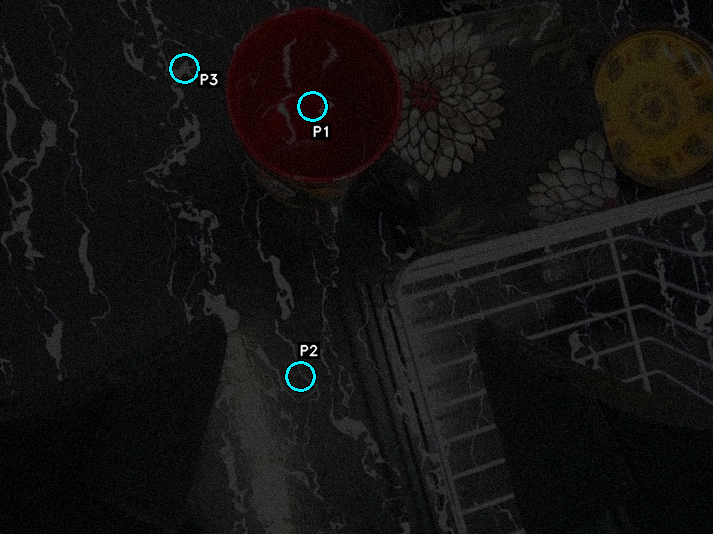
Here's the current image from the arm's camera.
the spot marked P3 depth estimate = 35.0 centimetres
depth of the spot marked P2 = 35.5 centimetres
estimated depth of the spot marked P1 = 34.7 centimetres
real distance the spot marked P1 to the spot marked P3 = 11.0 centimetres
